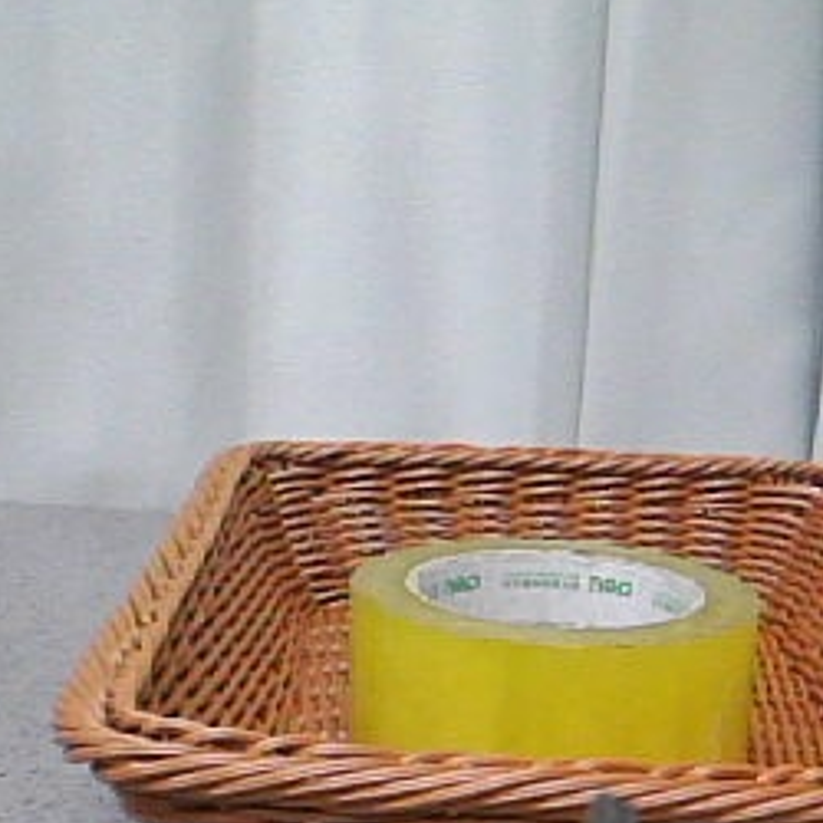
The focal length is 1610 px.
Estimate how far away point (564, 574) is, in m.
0.47
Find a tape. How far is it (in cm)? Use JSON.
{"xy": [492, 643], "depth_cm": 38.5}
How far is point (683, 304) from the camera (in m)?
0.77
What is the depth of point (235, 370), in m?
0.77
